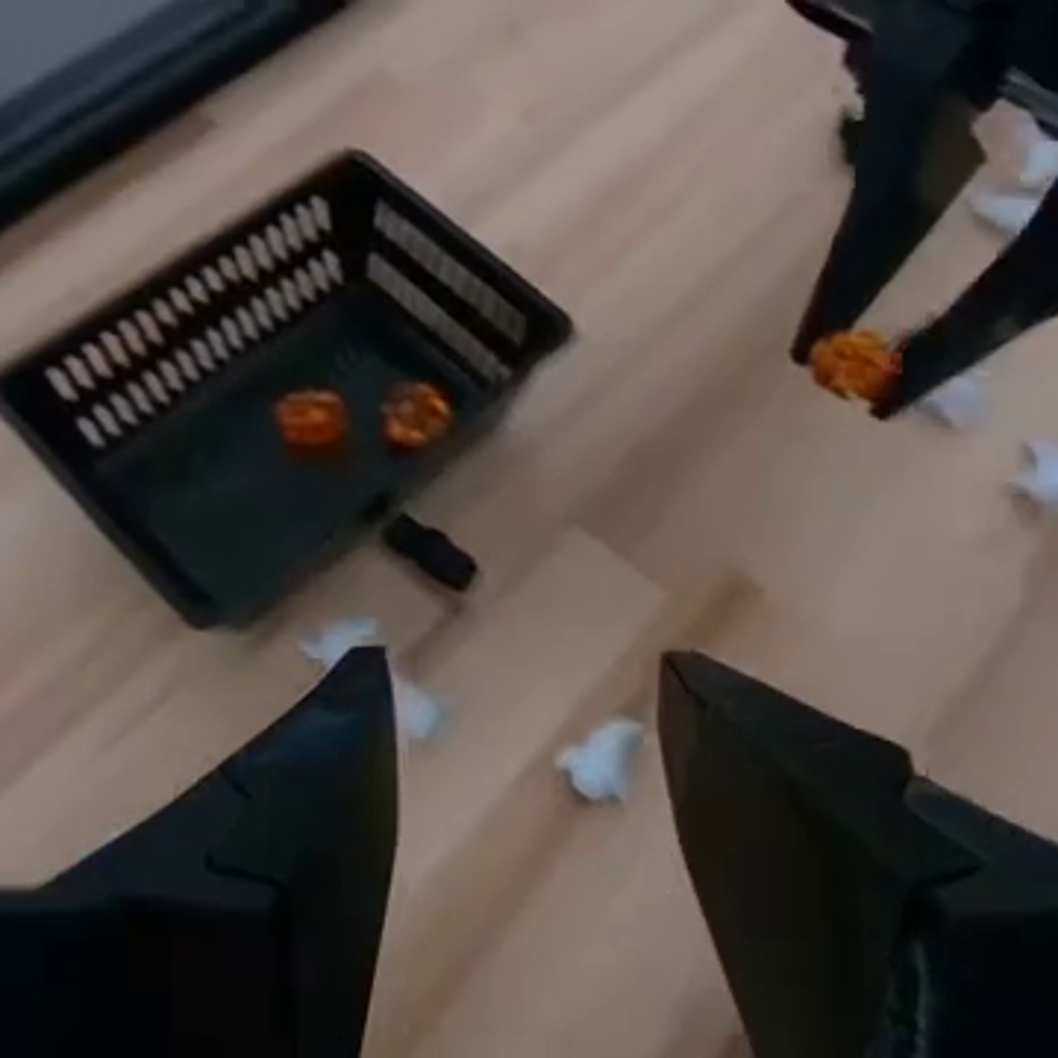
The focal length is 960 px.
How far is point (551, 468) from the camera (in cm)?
35.2
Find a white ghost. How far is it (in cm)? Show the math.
Position in the image: (595, 762)
Edges: (556, 761), (630, 761)
Apparent size = 630 - 556 = 74 px
True size: about 2.3 cm
Distance from the camera = focal length * true size / apparent size = 960 * 2.3 / 74 = 29.8 cm
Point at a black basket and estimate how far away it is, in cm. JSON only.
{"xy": [342, 295], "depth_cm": 37.5}
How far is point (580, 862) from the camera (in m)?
0.290
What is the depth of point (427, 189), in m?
0.409
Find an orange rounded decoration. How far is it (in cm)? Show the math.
Position in the image: (850, 357)
Edges: (812, 364), (897, 364)
Apparent size = 897 - 812 = 85 px
True size: about 2.1 cm
Distance from the camera = focal length * true size / apparent size = 960 * 2.1 / 85 = 23.7 cm
